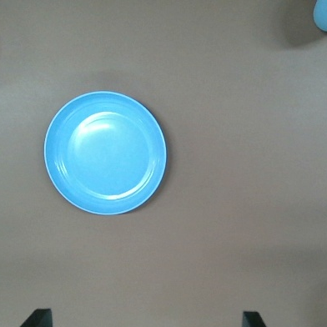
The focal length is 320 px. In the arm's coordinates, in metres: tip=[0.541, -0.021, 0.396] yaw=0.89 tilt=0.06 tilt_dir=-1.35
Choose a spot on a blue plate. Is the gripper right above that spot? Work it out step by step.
Blue plate: at (106, 153)
Where the gripper would land: (172, 198)
Gap right in the picture ≈ -0.109 m
Gap up in the picture ≈ 0.078 m
Picture right, in the arm's axes = (cos(yaw), sin(yaw)) = (cos(0.89), sin(0.89)) = (0.629, 0.777)
Picture up, in the arm's axes = (-sin(yaw), cos(yaw)) = (-0.777, 0.629)
Move = gap right × picture right + gap up × picture up = -0.109 × (0.629, 0.777) + 0.078 × (-0.777, 0.629) = (-0.129, -0.036) m
Goal = tip + move = (0.541, -0.021) + (-0.129, -0.036) = (0.412, -0.057) m
Length of the move = √((-0.129)² + (-0.036)²) = 0.134 m
Lined up (within 0.02 m)? 0.134 ≥ 0.02, so no
